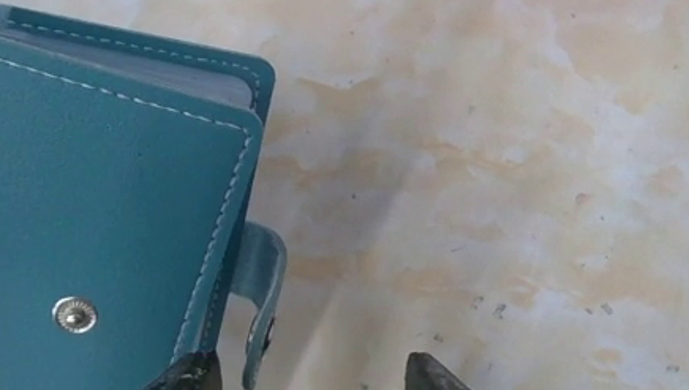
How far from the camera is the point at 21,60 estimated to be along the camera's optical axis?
11.9cm

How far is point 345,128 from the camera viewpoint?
22.1cm

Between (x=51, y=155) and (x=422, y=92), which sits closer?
(x=51, y=155)

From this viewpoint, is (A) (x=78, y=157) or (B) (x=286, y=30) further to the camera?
(B) (x=286, y=30)

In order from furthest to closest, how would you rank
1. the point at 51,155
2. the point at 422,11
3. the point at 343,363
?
1. the point at 422,11
2. the point at 343,363
3. the point at 51,155

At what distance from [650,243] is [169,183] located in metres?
0.130

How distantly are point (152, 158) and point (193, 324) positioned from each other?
0.115 ft

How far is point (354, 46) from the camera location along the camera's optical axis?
22.8 cm

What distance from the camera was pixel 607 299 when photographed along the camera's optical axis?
186 millimetres

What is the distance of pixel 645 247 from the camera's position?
187mm

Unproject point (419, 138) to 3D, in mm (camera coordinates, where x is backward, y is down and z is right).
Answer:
(-213, -17, 23)

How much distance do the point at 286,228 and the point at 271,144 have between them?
2.9 centimetres

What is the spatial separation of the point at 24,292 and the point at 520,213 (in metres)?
0.133

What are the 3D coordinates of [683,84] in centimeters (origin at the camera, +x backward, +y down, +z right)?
(-19.6, -3.0, 9.4)

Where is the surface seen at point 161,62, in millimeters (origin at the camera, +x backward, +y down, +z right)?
(-145, -27, -38)

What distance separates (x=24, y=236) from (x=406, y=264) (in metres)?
0.111

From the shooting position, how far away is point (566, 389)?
182 millimetres

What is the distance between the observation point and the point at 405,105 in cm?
21.8

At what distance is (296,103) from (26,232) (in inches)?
4.56

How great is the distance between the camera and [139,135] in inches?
4.97

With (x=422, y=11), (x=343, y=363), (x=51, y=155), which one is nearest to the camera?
(x=51, y=155)

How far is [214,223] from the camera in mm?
134

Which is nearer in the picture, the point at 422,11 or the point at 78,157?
the point at 78,157
